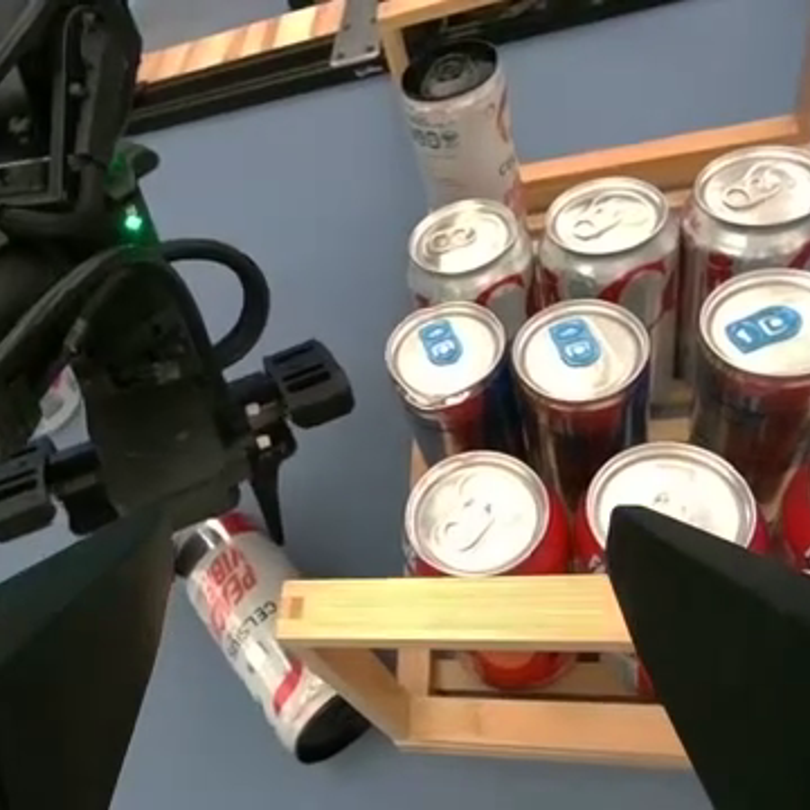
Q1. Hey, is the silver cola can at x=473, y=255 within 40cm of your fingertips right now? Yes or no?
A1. Yes

